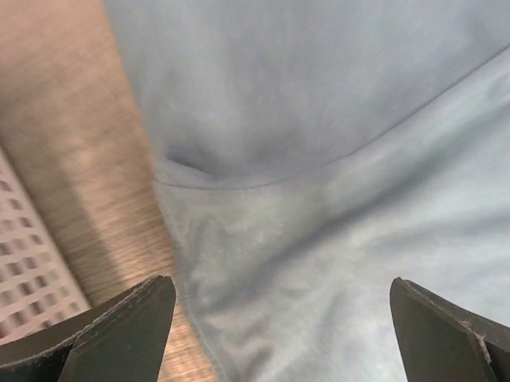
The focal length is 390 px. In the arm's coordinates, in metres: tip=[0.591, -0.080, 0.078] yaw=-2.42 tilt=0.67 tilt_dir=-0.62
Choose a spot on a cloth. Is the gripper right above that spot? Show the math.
Cloth: pixel (349, 146)
Where the gripper would land: (301, 248)
Error right in the image ~ 0.024 m
Error up in the image ~ 0.053 m
Image right, in the arm's axes = (cos(yaw), sin(yaw)) = (cos(-2.42), sin(-2.42)) = (-0.751, -0.661)
Image up, in the arm's axes = (-sin(yaw), cos(yaw)) = (0.661, -0.751)
Move = error right * image right + error up * image up = 0.024 * (-0.751, -0.661) + 0.053 * (0.661, -0.751) = (0.017, -0.056) m
Goal = tip + move = (0.591, -0.080) + (0.017, -0.056) = (0.608, -0.136) m
Distance to move = sqrt(0.017**2 + (-0.056)**2) = 0.059 m
Lined up (within 0.02 m)? 0.059 >= 0.02, so no
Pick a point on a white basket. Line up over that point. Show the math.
White basket: pixel (27, 288)
Where the gripper would land: (301, 248)
Error right in the image ~ -0.129 m
Error up in the image ~ -0.015 m
Image right, in the arm's axes = (cos(yaw), sin(yaw)) = (cos(-2.42), sin(-2.42)) = (-0.751, -0.661)
Image up, in the arm's axes = (-sin(yaw), cos(yaw)) = (0.661, -0.751)
Move = error right * image right + error up * image up = -0.129 * (-0.751, -0.661) + (-0.015) * (0.661, -0.751) = (0.087, 0.097) m
Goal = tip + move = (0.591, -0.080) + (0.087, 0.097) = (0.678, 0.017) m
Distance to move = sqrt(0.087**2 + 0.097**2) = 0.130 m
Already lined up (within 0.02 m)? 0.130 >= 0.02, so no
